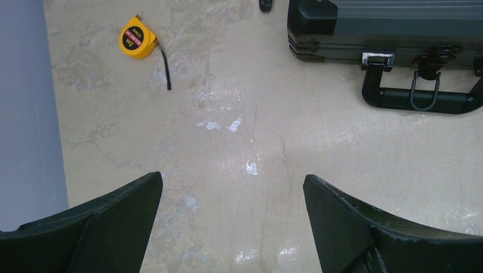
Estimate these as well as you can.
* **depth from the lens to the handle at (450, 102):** 0.290 m.
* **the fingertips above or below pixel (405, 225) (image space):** Above.
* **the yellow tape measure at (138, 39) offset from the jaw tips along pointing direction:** 0.300 m.
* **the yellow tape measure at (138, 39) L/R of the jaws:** Left.
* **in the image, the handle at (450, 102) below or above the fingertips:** Above.
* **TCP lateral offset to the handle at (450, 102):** Right by 0.253 m.
